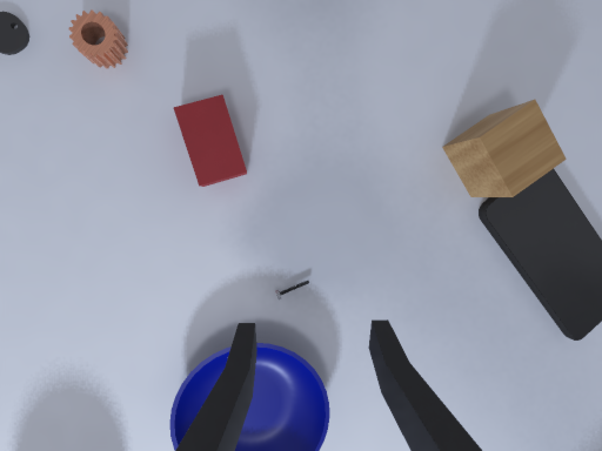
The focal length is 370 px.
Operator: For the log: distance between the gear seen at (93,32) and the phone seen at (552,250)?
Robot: My estimate is 0.360 m.
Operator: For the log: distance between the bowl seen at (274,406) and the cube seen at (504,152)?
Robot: My estimate is 0.237 m.
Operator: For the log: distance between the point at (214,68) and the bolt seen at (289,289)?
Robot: My estimate is 0.162 m.
